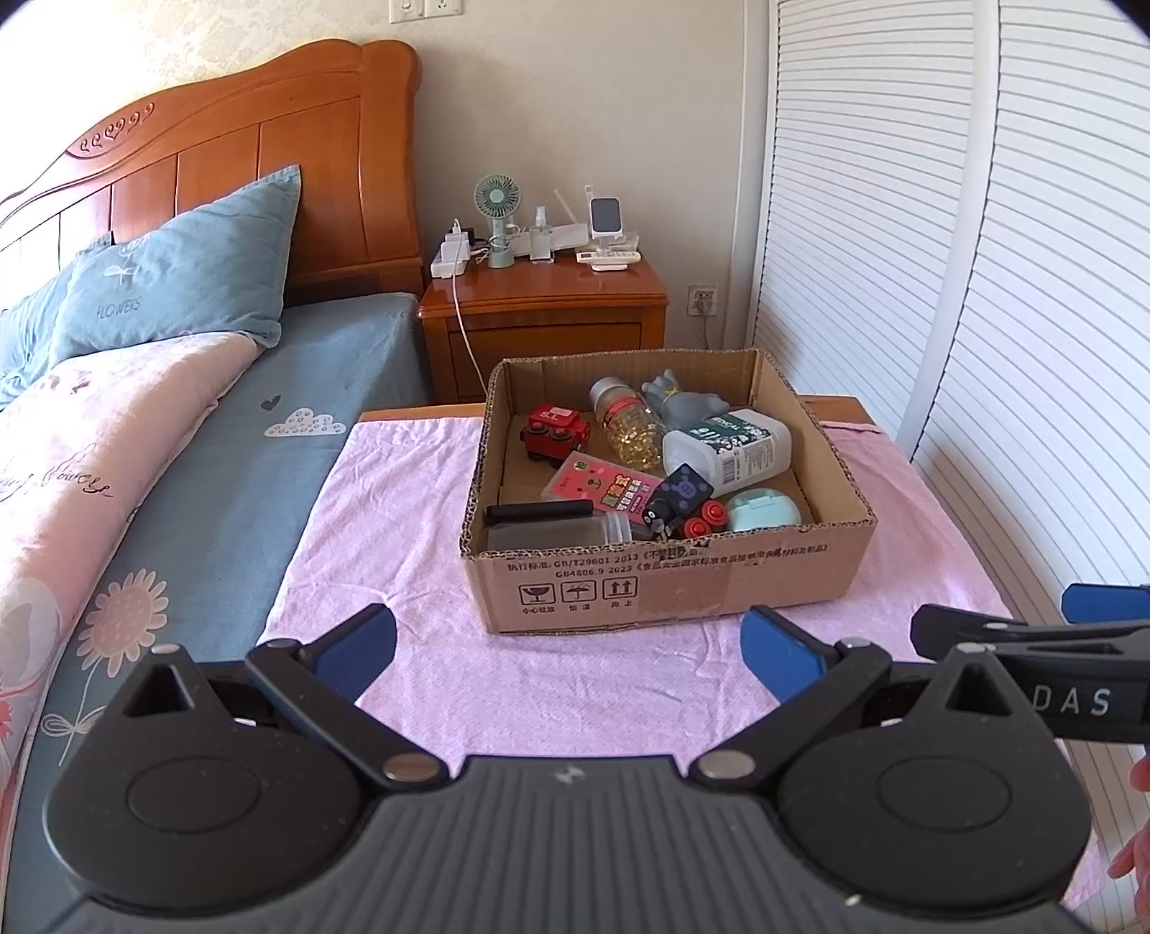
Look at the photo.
> Please determine how far apart the mint case @ (761, 512) and the grey jar @ (553, 532) are.
approximately 14.9 centimetres
> Give the depth of the white bottle @ (727, 444) relative to the camera.
approximately 37.6 centimetres
> What's farther from the viewpoint: the red toy train @ (555, 429) or the cardboard box @ (662, 583)?
the red toy train
> Guess how far the small fan @ (497, 215) is from the lens.
approximately 105.6 centimetres
> quick check: the blue pillow @ (180, 273) or the pink cloth @ (403, 503) closer to cam?
the pink cloth
